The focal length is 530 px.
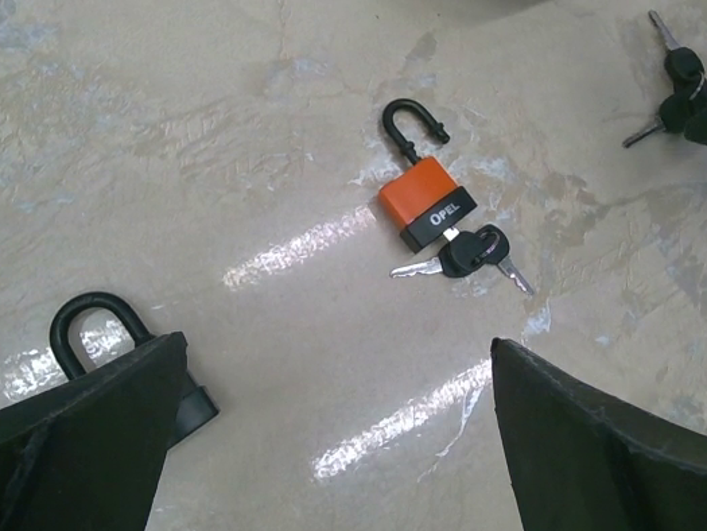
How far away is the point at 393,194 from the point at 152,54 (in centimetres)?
15.9

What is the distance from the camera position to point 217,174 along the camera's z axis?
0.296 m

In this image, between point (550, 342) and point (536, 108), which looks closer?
point (550, 342)

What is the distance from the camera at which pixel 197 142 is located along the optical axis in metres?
0.296

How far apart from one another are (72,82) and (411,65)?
19.8 centimetres

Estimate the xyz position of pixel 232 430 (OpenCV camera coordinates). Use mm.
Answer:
(-64, 87, 278)

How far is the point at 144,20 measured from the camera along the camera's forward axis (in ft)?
0.985

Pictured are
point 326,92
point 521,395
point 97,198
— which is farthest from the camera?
point 326,92

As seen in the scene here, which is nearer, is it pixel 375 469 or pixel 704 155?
pixel 375 469

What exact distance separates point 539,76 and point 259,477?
308 mm

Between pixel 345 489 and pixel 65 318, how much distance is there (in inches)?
6.66

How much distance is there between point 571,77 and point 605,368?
0.199 metres

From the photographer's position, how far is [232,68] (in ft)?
1.008

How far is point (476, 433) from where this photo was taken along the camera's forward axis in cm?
30.7

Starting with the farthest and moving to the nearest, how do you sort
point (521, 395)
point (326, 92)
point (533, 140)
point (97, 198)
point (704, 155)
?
1. point (704, 155)
2. point (533, 140)
3. point (326, 92)
4. point (97, 198)
5. point (521, 395)

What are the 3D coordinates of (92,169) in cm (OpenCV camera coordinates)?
(-14.0, -5.2, 28.2)

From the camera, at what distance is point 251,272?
0.293 meters

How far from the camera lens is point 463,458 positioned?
303mm

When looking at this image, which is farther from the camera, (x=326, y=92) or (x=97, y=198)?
(x=326, y=92)

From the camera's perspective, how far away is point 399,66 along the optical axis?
331 mm

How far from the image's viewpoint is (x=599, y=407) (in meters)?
0.092

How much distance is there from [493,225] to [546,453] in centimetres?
23.5

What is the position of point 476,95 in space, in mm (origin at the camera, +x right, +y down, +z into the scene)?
(80, -112, 340)
